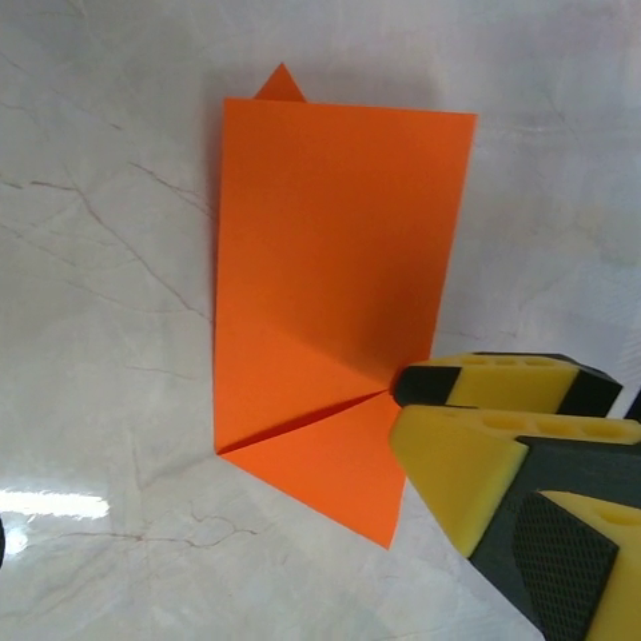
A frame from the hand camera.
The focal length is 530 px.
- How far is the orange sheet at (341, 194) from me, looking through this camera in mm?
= 164
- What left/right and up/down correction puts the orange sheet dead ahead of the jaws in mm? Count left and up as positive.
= [-27, +36]
